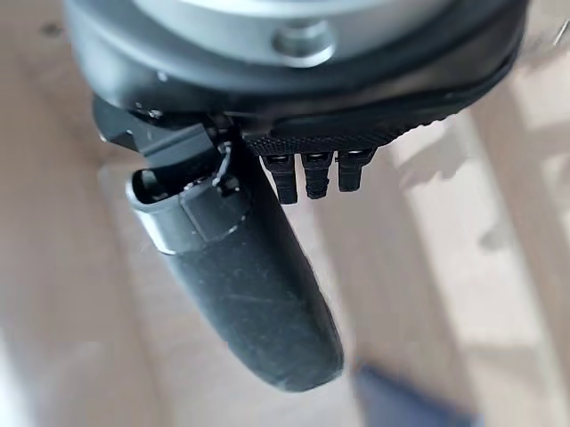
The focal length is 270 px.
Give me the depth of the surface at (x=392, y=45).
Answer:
48 millimeters.
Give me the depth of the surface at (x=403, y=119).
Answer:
65 millimeters.
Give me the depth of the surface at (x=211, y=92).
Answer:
50 millimeters.
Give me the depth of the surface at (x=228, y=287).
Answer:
70 millimeters.
